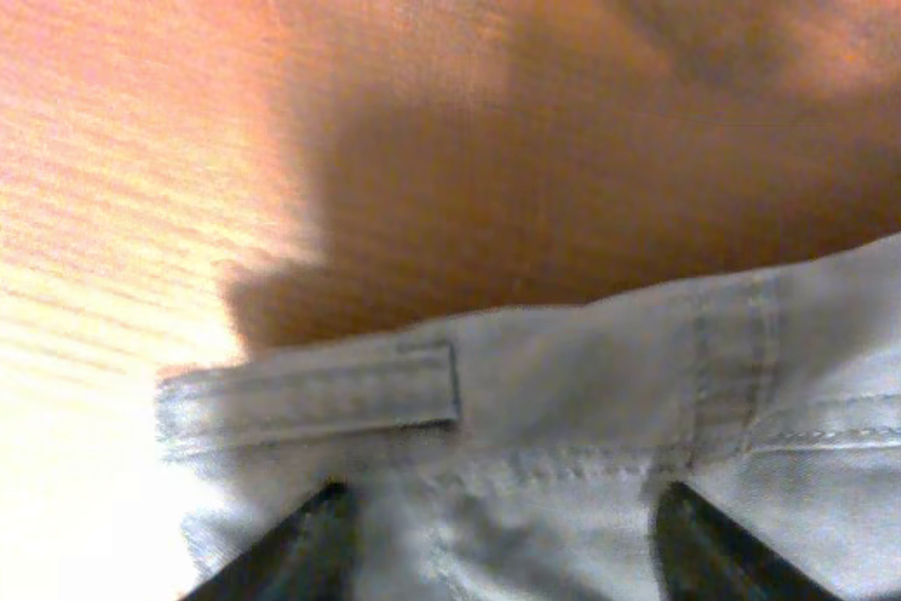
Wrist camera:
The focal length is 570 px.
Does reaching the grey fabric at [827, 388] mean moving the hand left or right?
It's right for the grey fabric at [827, 388].

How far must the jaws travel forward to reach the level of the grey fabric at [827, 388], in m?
That'd be 0.015 m.

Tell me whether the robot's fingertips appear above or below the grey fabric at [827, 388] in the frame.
The robot's fingertips appear below the grey fabric at [827, 388] in the frame.

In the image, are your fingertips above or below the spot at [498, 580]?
In the image, the fingertips are above the spot at [498, 580].

